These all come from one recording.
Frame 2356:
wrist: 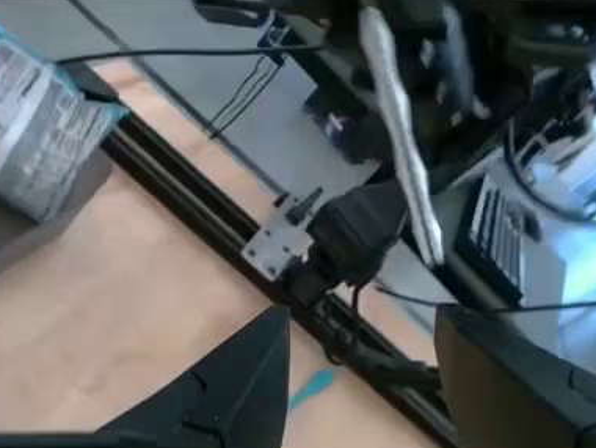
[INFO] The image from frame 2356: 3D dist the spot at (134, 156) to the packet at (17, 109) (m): 0.2
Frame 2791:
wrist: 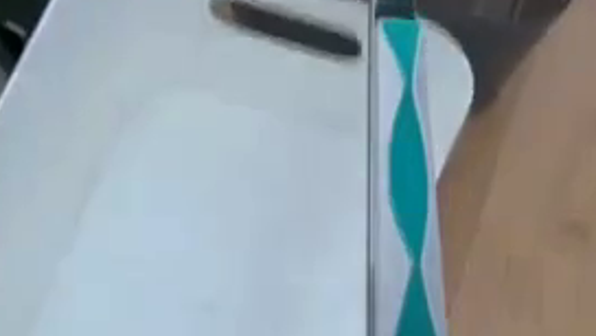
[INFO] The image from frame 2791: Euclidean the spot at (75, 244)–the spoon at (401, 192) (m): 0.2
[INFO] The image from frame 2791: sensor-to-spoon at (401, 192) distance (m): 0.1
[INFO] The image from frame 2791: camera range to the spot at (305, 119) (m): 0.3
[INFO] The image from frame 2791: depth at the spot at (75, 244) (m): 0.3
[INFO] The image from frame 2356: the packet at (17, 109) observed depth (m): 0.4
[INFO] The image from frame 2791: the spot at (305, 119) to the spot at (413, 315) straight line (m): 0.2
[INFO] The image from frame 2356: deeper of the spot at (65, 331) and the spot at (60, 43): spot at (60, 43)
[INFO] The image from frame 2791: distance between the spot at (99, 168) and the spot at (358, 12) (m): 0.1
